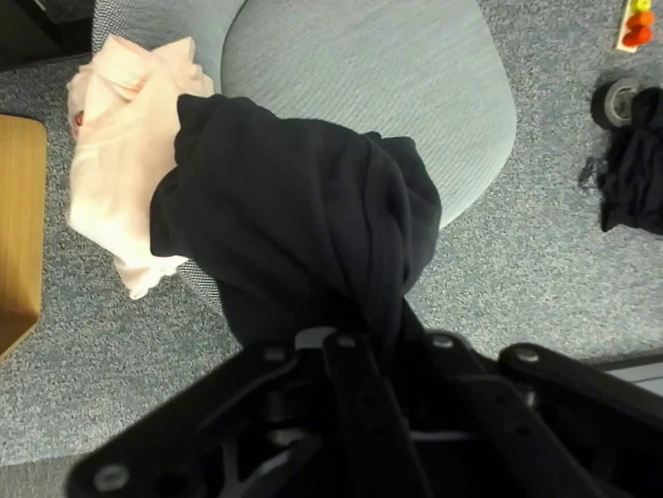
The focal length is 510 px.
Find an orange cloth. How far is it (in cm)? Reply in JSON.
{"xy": [125, 88], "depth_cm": 34.5}
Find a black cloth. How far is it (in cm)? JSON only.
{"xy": [653, 180], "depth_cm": 126.9}
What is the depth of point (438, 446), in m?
0.094
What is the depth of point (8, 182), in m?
1.110
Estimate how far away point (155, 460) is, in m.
0.087
